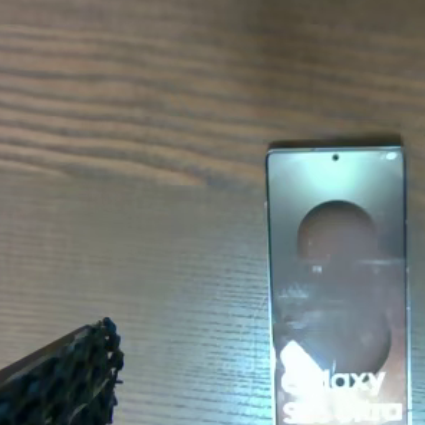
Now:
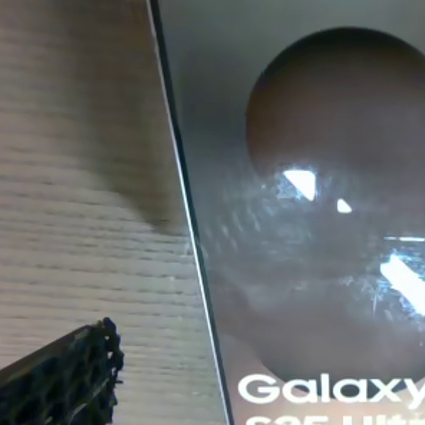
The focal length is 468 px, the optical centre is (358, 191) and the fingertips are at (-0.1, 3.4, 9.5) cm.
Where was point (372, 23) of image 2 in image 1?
[344, 198]
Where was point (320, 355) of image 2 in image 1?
[324, 359]
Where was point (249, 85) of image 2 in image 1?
[298, 222]
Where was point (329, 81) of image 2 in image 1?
[328, 220]
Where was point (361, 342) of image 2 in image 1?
[343, 350]
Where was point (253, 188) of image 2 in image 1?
[298, 268]
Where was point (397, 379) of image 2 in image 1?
[364, 373]
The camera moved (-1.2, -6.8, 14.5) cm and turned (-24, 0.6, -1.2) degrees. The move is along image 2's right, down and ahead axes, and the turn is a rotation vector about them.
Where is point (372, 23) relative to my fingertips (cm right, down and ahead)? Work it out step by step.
Same point in image 1: (344, 198)
Lens distortion: small
Without the rotation = (344, 198) rotated by (24, -0.6, 1.2) degrees = (340, -9)
Disparity in x = 340 − 372 = -32 px
Pixels from centre = 340 − 358 = -18 px
Depth = (focal length × move right − pixels from centre × move ahead) ÷ disparity = (468 × (-1.2) − (-18) × 14.5) ÷ (-32) = (-561.6 − (-261)) ÷ (-32) = -300.6 ÷ (-32) = 9.4 cm
Right of the camera = (x − centre x) × depth ÷ focal length = (372 − 358) × 9.4 ÷ 468 = 0.3 cm
Down from the camera = (y − centre y) × depth ÷ focal length = (23 − 191) × 9.4 ÷ 468 = -3.4 cm
Offset = (right, down, depth) − fingertips = (0.3, -3.4, 9.4) − (-0.1, 3.4, 9.5) = (0.4, -6.8, -0.1) cm
Between the fingers? no
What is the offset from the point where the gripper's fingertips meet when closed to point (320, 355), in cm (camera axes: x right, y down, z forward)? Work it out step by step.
Same point in image 1: (324, 359)
Lens distortion: small
Without the rotation = (324, 359) rotated by (24, -0.6, 1.2) degrees = (320, 156)
Disparity in y = 156 − 355 = -199 px
Pixels from centre = 156 − 191 = -35 px
Depth = (focal length × move down − pixels from centre × move ahead) ÷ disparity = (468 × (-6.8) − (-35) × 14.5) ÷ (-199) = (-3182.4 − (-507.5)) ÷ (-199) = -2674.9 ÷ (-199) = 13.4 cm
Right of the camera = (x − centre x) × depth ÷ focal length = (320 − 358) × 13.4 ÷ 468 = -1.1 cm
Down from the camera = (y − centre y) × depth ÷ focal length = (355 − 191) × 13.4 ÷ 468 = 4.7 cm
Offset = (right, down, depth) − fingertips = (-1.1, 4.7, 13.4) − (-0.1, 3.4, 9.5) = (-1.0, 1.3, 3.9) cm
Between the fingers? no
